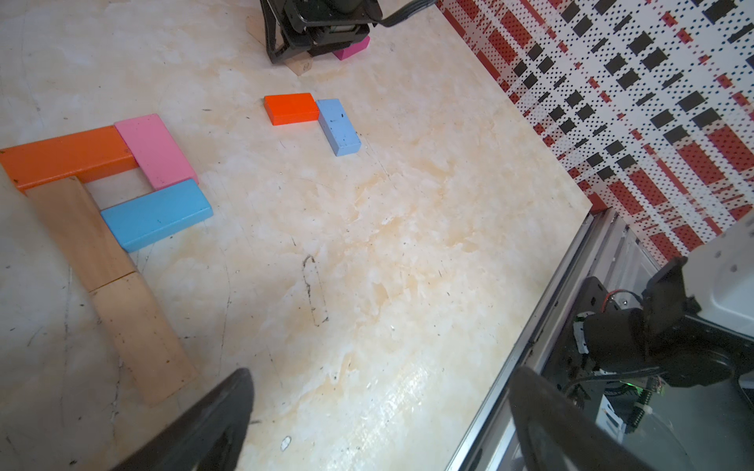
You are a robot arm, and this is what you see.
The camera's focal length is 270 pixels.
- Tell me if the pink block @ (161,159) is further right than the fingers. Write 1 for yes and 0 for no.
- 0
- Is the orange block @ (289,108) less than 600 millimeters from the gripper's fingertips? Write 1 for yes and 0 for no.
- 1
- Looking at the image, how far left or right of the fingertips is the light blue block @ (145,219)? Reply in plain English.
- The left/right displacement of the light blue block @ (145,219) relative to the tool tip is 16.4 centimeters to the left.
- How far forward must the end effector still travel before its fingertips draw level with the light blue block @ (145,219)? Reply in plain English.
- Measured along the approach axis, the fingertips are short of the light blue block @ (145,219) by 10.6 centimeters.
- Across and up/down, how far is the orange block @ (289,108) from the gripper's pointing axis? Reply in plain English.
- To line the gripper up with the orange block @ (289,108) in its own frame, it should move 9.4 centimeters to the left and 7.2 centimeters up.
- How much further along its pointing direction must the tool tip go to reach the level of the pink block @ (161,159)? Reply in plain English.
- Counting only the direction the gripper points, the pink block @ (161,159) is ahead of the jaw tips by 14.2 centimeters.
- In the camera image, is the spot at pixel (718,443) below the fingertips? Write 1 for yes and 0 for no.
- 1.
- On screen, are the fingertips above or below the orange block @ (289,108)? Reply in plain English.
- The fingertips appear below the orange block @ (289,108) in the 2D image.
